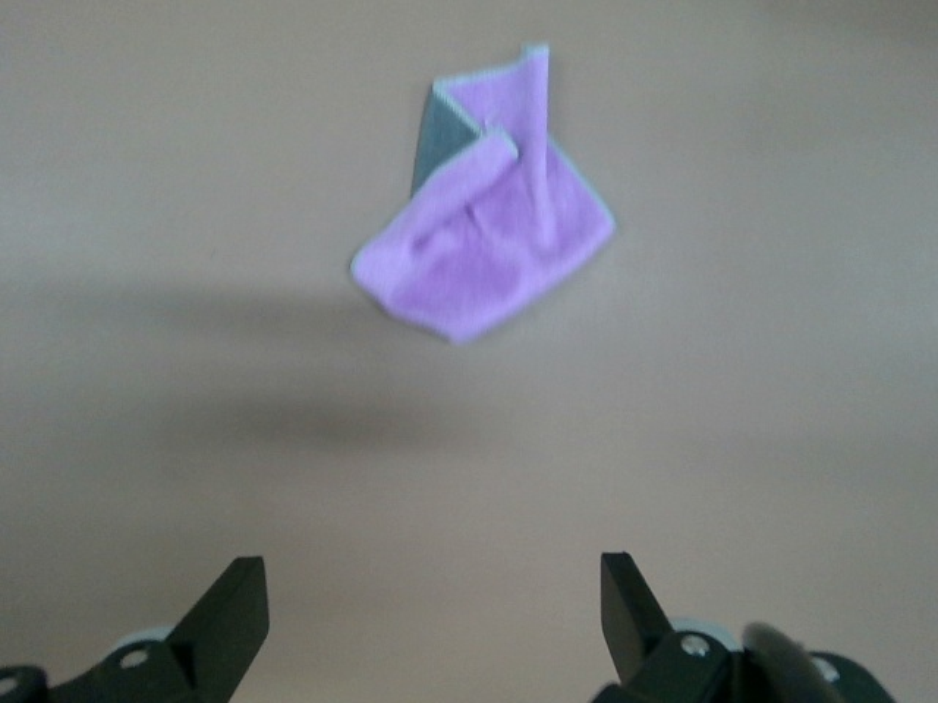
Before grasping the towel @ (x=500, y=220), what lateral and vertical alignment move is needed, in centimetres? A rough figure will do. right by 3 cm / up by 13 cm
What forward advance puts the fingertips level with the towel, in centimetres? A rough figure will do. roughly 28 cm
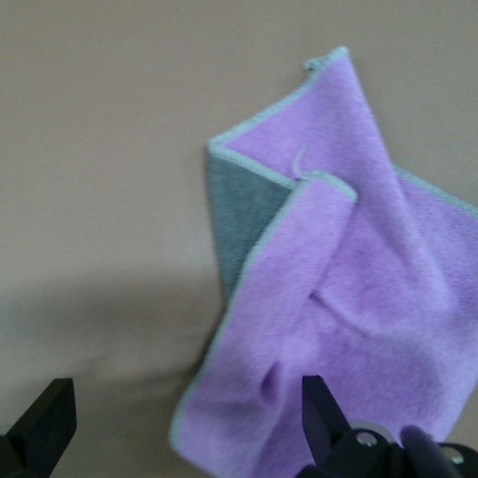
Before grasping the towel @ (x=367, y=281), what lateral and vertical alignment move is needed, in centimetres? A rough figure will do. right by 9 cm / up by 4 cm
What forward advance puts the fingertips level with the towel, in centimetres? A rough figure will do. roughly 3 cm
